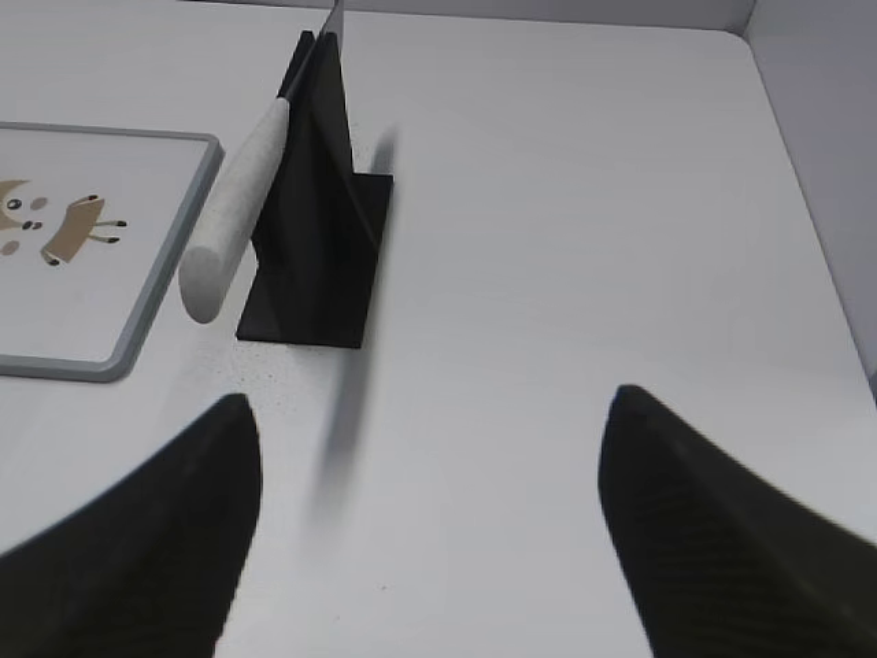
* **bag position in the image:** Not in this picture.
